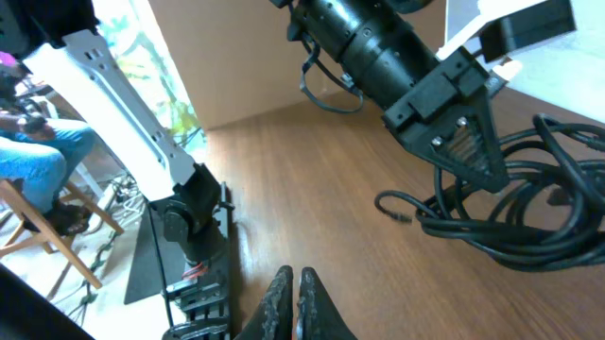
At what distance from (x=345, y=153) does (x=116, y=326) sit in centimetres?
143.4

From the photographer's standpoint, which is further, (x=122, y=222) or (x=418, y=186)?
(x=122, y=222)

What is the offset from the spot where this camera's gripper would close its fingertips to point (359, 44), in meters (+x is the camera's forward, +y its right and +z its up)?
(0.123, 0.043, 0.124)

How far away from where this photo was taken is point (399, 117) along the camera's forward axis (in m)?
0.201

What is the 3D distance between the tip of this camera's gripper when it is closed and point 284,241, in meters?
0.428

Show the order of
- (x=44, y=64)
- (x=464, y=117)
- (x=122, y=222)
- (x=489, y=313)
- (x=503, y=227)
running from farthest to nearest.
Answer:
(x=122, y=222) → (x=489, y=313) → (x=44, y=64) → (x=464, y=117) → (x=503, y=227)

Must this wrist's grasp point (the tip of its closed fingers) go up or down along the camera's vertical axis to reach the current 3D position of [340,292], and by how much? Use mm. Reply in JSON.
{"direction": "down", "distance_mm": 131}

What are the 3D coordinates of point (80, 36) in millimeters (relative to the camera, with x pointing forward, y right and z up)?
(304, -219, 134)

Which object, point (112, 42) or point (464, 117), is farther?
point (112, 42)

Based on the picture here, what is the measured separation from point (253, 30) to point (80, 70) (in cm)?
61.4

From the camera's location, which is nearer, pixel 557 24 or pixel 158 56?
pixel 557 24

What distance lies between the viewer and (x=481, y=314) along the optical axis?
0.354 meters

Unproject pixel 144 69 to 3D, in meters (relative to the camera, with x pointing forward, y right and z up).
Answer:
(2.313, -1.180, 0.762)

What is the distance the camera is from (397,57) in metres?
0.212

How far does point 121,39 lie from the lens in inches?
85.41

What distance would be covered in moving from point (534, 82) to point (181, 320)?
87.6cm

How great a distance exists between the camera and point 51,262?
1839 millimetres

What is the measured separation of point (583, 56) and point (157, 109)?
8.386 feet

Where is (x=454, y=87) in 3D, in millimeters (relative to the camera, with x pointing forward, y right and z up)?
(192, 97, 52)

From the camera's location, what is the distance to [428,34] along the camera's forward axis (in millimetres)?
946

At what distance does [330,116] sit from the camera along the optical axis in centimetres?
85.6

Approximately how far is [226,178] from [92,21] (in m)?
0.430

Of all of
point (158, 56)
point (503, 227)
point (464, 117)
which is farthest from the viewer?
point (158, 56)

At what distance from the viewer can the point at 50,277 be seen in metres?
1.745

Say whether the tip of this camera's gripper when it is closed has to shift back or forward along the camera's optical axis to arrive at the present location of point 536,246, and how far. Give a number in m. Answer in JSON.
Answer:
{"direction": "forward", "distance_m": 0.087}

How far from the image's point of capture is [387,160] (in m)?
0.635

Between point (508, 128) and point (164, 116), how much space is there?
8.091ft
